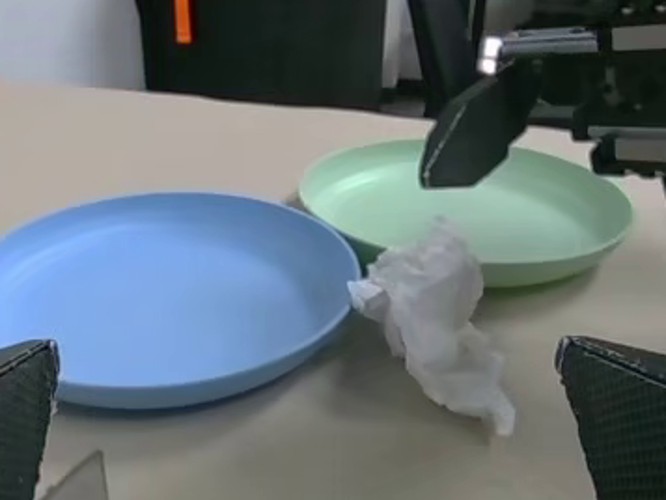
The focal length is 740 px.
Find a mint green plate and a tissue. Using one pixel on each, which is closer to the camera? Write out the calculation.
Mint green plate: at (540, 221), depth ≈ 45.3 cm
Tissue: at (420, 291), depth ≈ 29.3 cm
Depths: 29.3 < 45.3
Closer: tissue
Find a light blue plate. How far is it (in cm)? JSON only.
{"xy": [176, 301], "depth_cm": 36.5}
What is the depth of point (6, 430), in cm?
8.4
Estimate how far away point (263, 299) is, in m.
0.365
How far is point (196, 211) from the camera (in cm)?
43.3
